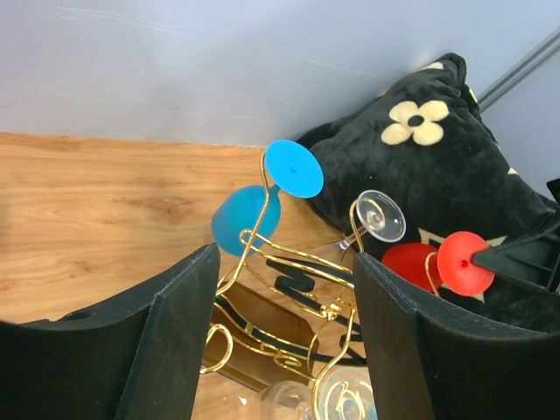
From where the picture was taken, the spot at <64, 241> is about 0.499 m away.
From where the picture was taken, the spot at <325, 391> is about 0.278 m away.
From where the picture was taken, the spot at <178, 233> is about 0.585 m away.
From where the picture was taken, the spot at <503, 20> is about 0.642 m away.
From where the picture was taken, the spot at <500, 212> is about 0.550 m away.
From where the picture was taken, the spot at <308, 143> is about 0.742 m away.
